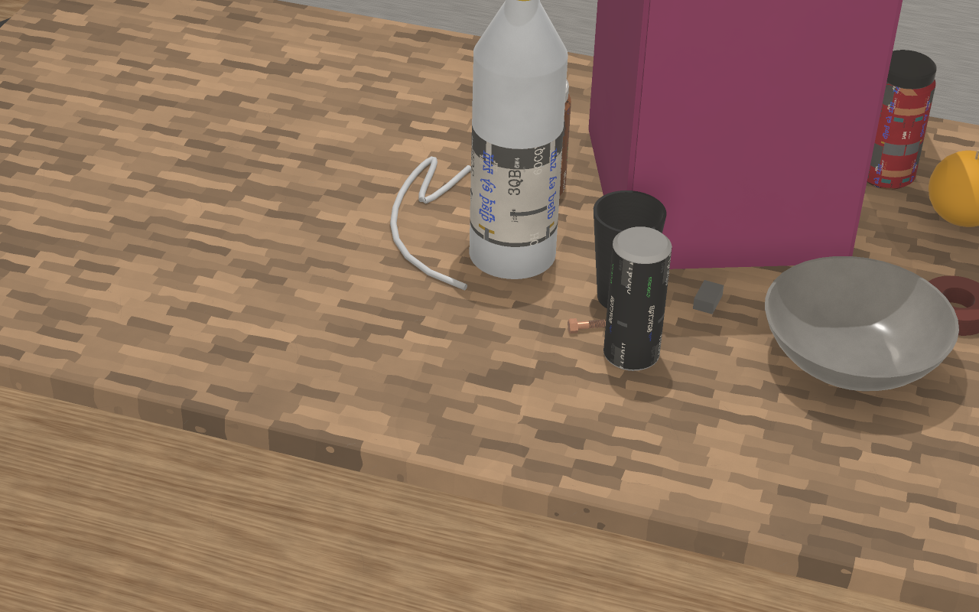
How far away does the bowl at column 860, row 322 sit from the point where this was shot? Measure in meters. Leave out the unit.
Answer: 1.65
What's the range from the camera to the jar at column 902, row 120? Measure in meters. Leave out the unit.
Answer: 1.78
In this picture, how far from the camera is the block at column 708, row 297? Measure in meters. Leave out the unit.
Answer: 1.67
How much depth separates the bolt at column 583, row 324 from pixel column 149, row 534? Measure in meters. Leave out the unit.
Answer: 1.02
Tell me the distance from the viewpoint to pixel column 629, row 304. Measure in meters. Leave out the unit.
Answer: 1.55
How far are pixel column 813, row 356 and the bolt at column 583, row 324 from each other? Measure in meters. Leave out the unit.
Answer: 0.22
